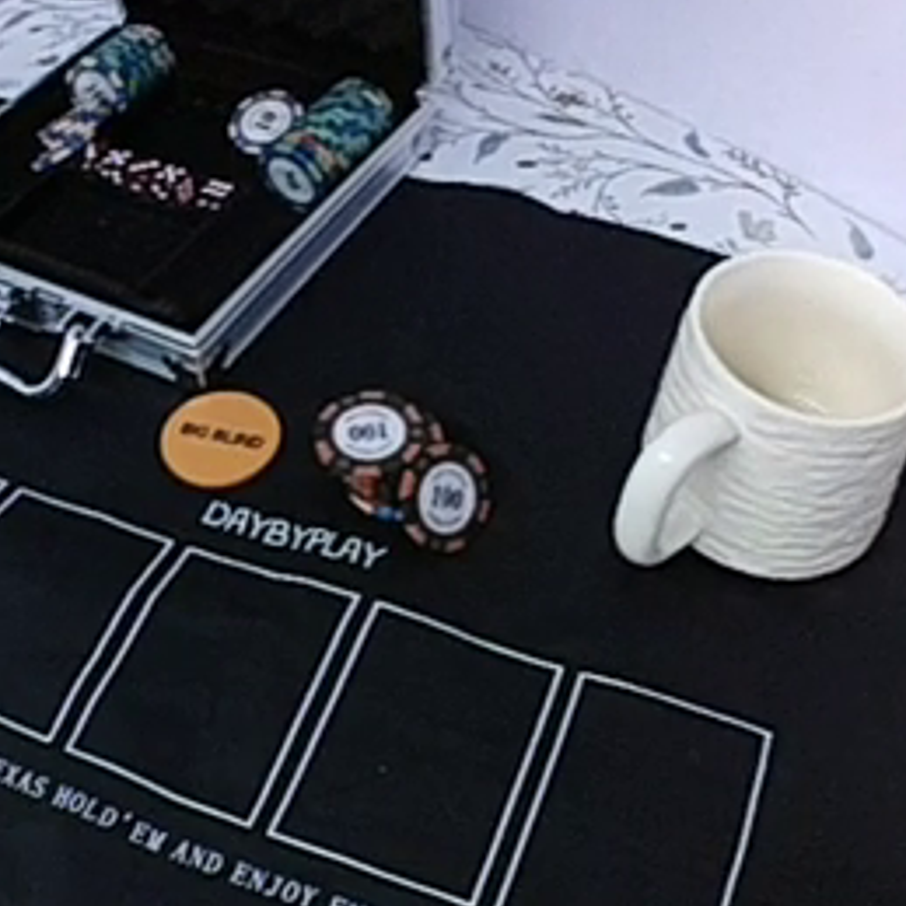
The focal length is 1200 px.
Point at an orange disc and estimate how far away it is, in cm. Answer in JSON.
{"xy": [218, 435], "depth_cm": 47.7}
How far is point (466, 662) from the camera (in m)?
0.414
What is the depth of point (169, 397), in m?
0.494
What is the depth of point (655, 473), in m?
0.383
